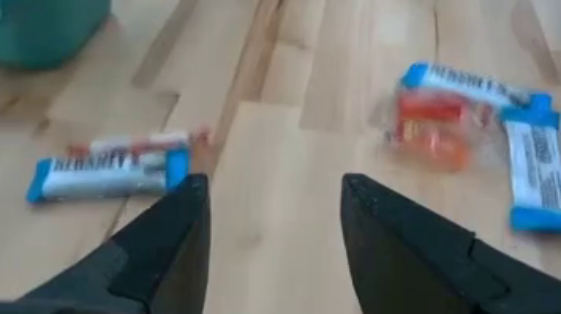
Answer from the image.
To reach the blue-ended white candy bar near column 544, row 212, the hand has to go right.
Relative to where the jaws point in the wrist view, the blue-ended white candy bar near column 544, row 212 is 89 mm down.
The forward distance from the fingertips along the approach axis to the blue-ended white candy bar near column 544, row 212 is 137 mm.
